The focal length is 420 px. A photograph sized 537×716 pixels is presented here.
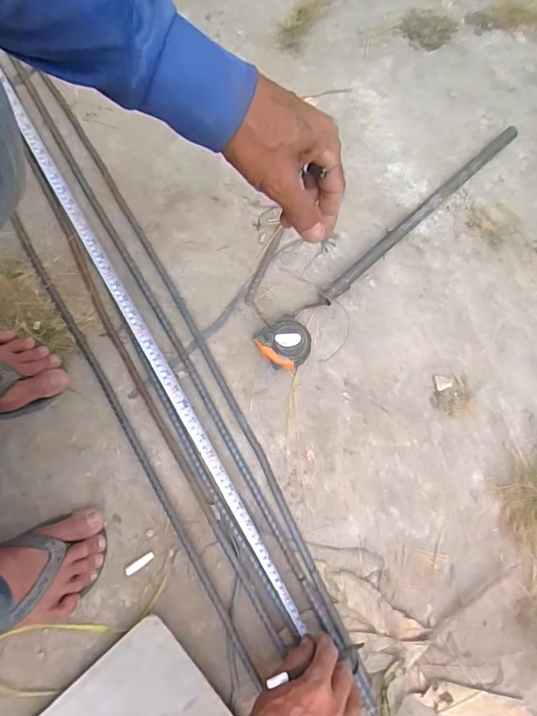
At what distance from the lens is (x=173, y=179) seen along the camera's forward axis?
64.9cm

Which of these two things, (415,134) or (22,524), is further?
(415,134)

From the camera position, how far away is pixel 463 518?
547mm

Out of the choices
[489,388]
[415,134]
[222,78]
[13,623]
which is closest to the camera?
[222,78]

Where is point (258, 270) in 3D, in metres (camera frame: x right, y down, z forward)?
(-0.015, -0.129, 0.620)

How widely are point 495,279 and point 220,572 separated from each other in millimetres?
558

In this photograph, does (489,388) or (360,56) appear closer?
(489,388)

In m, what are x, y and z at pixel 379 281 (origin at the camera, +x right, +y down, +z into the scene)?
(0.165, -0.113, 0.626)

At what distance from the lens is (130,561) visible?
1.748 feet

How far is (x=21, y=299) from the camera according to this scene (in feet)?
1.903

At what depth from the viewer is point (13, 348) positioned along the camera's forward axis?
546 millimetres

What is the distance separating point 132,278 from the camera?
1.967ft

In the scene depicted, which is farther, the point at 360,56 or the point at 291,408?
the point at 360,56

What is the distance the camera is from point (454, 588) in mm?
525

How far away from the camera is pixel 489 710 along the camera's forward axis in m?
0.485

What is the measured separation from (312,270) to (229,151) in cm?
36.4

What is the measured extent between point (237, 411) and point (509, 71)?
2.239 ft

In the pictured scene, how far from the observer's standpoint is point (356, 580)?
537mm

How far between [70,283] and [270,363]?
30.3 centimetres

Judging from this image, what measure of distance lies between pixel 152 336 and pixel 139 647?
0.384m

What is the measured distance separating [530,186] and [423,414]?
38.9 cm

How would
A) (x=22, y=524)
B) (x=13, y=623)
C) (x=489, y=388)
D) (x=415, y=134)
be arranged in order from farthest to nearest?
1. (x=415, y=134)
2. (x=489, y=388)
3. (x=22, y=524)
4. (x=13, y=623)

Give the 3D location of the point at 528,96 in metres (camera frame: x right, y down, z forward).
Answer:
(0.408, -0.410, 0.664)
